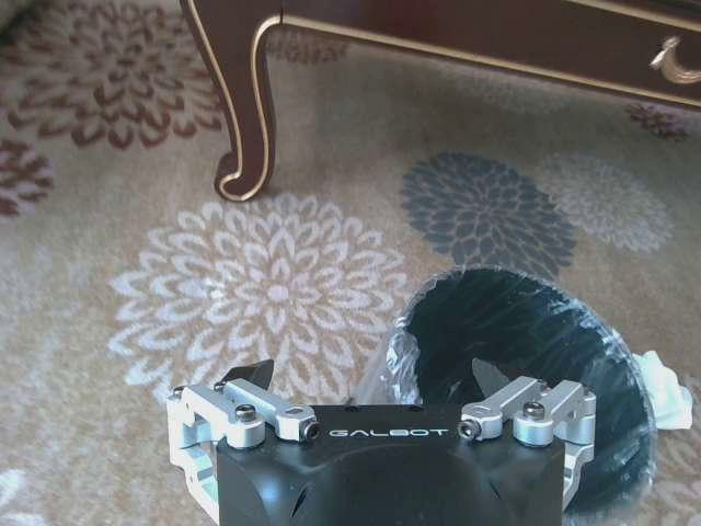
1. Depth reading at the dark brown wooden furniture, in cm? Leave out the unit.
56.8
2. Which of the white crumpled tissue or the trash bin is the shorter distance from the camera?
trash bin
